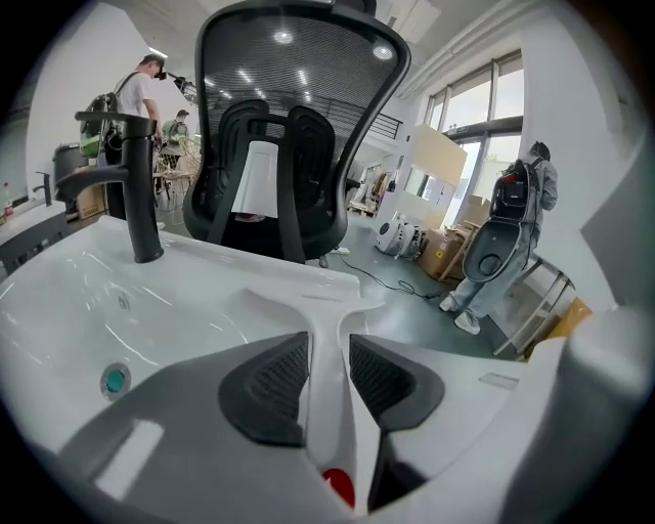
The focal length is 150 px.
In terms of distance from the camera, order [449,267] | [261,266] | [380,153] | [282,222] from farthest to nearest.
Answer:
[380,153] > [449,267] > [282,222] > [261,266]

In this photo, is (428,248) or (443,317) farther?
(428,248)

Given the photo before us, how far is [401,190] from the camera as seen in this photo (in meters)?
2.085

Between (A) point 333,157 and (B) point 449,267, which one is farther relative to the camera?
(B) point 449,267

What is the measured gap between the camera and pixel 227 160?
0.313 meters

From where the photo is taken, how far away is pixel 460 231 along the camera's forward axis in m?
1.438

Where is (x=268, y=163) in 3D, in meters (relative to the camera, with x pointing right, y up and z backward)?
(-0.119, 0.204, -0.281)

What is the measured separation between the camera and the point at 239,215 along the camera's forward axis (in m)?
0.325

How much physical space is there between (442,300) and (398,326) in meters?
0.744

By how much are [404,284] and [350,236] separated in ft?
3.461

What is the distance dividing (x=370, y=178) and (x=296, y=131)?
584.5 centimetres

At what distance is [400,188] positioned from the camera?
210.6 centimetres

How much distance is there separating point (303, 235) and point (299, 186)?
0.131 metres

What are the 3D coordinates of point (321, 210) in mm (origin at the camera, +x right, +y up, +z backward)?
(-11, 141, -418)

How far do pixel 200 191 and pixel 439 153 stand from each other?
287.4cm

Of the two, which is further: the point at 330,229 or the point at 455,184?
the point at 455,184

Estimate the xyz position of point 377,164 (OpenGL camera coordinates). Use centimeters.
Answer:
(184.4, 347.8, -488.3)

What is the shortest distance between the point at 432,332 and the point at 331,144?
44.90 inches

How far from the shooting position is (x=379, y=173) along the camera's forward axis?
479.9 centimetres

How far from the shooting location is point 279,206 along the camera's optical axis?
0.325m

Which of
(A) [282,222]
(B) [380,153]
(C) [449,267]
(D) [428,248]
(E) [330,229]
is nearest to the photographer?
(A) [282,222]

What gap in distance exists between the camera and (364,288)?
1108 mm

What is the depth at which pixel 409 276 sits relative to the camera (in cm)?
146.9
